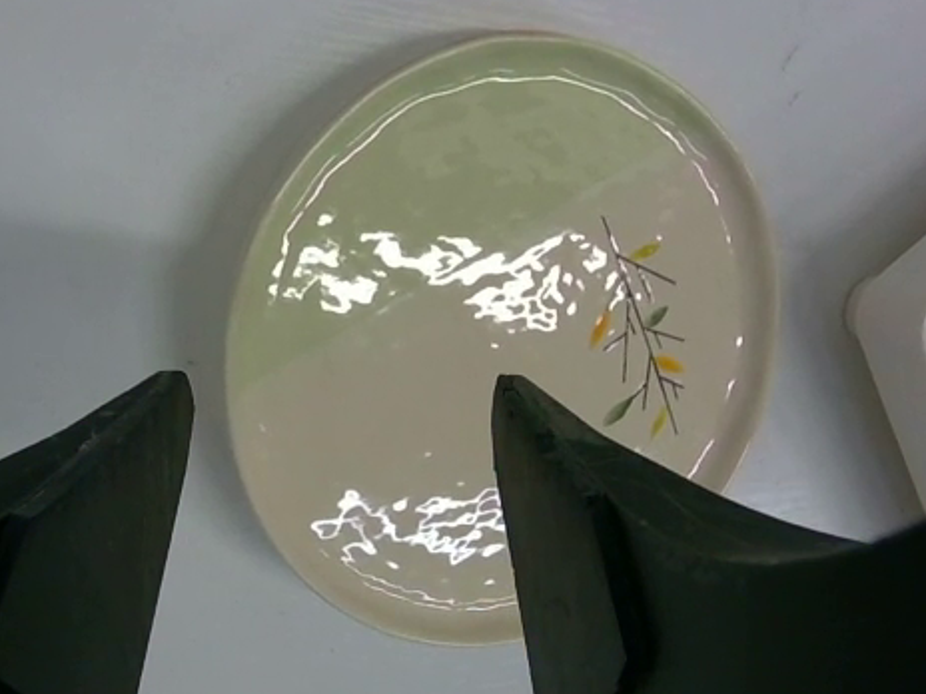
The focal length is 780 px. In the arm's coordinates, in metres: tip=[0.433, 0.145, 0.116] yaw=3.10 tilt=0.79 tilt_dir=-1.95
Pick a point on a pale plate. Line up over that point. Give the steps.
Pale plate: at (525, 208)
Where the gripper would land: (256, 316)
Offset right in the image: about 0.091 m
Offset up in the image: about 0.031 m
Image right, in the arm's axes = (cos(yaw), sin(yaw)) = (cos(3.10), sin(3.10)) = (-0.999, 0.042)
Image up, in the arm's axes = (-sin(yaw), cos(yaw)) = (-0.042, -0.999)
Move = offset right * image right + offset up * image up = 0.091 * (-0.999, 0.042) + 0.031 * (-0.042, -0.999) = (-0.092, -0.027) m
Goal = tip + move = (0.433, 0.145) + (-0.092, -0.027) = (0.341, 0.118) m
Distance to move = sqrt((-0.092)^2 + (-0.027)^2) = 0.096 m
Already lined up (within 0.02 m)? 0.096 >= 0.02, so no
